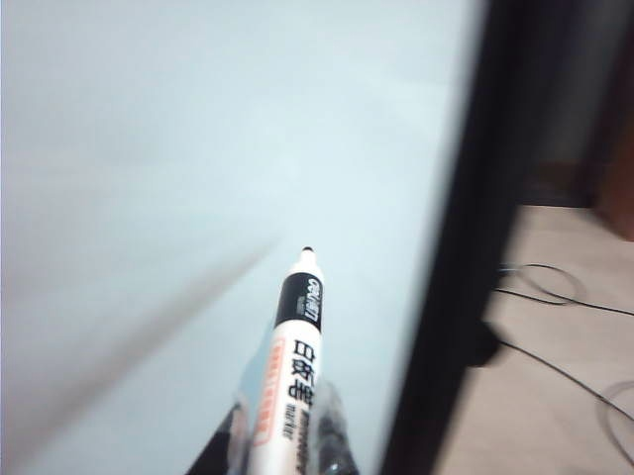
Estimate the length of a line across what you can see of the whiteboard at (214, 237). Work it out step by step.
Real size: about 19.0 cm
Opposite edges: (6, 237), (430, 237)
Apparent size = 430 - 6 = 424 px
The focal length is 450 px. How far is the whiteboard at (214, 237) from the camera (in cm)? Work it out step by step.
Depth = focal length * real size / apparent size = 450 * 19.0 / 424 = 20.2 cm
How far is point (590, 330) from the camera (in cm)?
173.2
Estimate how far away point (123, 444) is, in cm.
27.1
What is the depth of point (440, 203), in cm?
20.8
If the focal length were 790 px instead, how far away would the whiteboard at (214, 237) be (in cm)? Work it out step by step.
Depth = focal length * real size / apparent size = 790 * 19.0 / 424 = 35.4 cm
